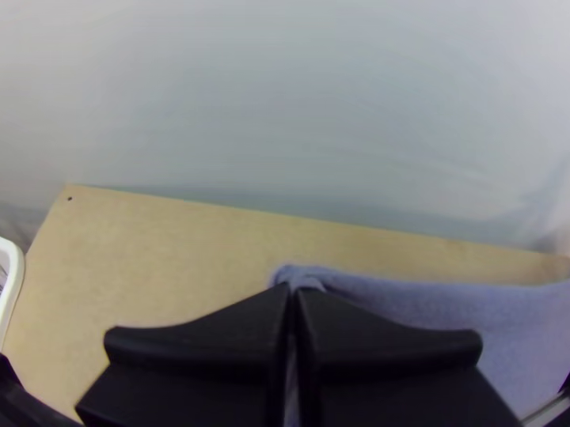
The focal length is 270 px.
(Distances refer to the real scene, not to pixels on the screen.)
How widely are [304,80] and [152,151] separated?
189mm

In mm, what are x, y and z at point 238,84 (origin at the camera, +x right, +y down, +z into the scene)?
(-45, -125, 242)

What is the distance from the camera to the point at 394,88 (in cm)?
24.6

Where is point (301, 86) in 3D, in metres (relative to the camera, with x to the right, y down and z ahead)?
(0.015, -0.124, 0.247)

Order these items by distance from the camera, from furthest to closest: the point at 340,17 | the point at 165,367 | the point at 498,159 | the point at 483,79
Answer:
the point at 498,159 → the point at 483,79 → the point at 340,17 → the point at 165,367

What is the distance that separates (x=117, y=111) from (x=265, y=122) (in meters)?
0.169

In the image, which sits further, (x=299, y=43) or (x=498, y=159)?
(x=498, y=159)

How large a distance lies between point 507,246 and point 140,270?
705 mm

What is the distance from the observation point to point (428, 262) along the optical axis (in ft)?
1.099

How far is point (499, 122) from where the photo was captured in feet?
0.860

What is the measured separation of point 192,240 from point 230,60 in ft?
0.635

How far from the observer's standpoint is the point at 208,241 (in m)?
0.295

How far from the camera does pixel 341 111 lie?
267 millimetres

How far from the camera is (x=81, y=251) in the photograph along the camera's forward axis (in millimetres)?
247

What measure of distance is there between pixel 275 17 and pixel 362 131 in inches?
6.08

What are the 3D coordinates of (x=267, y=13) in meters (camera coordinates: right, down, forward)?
(-0.016, -0.174, 0.190)

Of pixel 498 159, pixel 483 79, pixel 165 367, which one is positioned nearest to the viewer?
pixel 165 367

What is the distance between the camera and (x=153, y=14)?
17.8 centimetres

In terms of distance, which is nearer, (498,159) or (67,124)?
(67,124)

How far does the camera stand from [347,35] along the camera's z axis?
8.10 inches

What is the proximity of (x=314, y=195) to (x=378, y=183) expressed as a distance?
3.38 inches

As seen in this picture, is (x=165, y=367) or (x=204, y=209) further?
(x=204, y=209)

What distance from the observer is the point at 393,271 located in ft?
1.034
